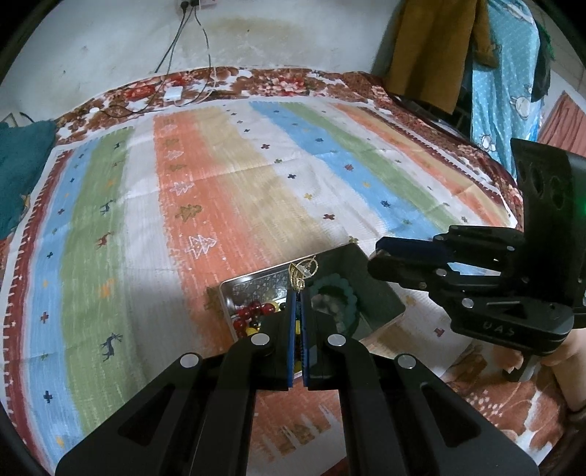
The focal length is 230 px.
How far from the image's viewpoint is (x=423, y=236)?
1.143 feet

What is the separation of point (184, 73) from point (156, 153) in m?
0.638

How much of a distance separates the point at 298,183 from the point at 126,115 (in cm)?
69.1

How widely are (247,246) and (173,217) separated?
12.3 centimetres

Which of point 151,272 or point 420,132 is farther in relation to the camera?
point 420,132

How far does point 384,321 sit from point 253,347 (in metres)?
0.172

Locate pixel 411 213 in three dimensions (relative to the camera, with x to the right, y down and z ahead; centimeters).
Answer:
(21.8, -5.4, 39.0)

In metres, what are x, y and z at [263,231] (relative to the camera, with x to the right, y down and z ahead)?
(-0.045, -0.014, 0.302)

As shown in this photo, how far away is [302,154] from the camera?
0.456 meters

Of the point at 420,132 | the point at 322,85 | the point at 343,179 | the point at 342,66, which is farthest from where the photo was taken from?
the point at 342,66

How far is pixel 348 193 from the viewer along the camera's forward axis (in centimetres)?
39.2

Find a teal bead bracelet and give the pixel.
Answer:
[335, 293]

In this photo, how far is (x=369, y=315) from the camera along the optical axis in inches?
8.89

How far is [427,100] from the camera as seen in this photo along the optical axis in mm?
838

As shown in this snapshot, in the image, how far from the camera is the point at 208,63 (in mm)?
717

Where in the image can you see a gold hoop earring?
(302, 273)

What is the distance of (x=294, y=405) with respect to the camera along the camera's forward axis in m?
0.165

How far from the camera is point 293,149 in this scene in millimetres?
465

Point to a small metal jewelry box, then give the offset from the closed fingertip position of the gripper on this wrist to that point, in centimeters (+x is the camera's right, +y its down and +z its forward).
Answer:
[256,284], offset (-3.6, 0.3, 6.8)

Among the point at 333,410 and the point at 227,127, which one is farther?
the point at 227,127

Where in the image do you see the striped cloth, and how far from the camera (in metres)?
[238, 176], 0.376 metres
